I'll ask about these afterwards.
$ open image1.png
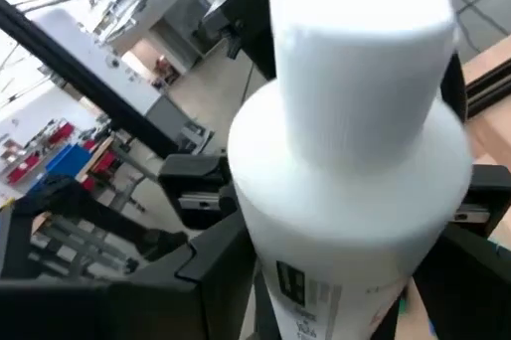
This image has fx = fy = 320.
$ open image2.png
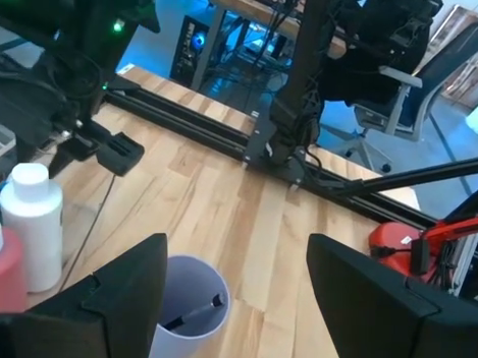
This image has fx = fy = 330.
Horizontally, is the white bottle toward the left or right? left
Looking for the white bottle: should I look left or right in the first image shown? right
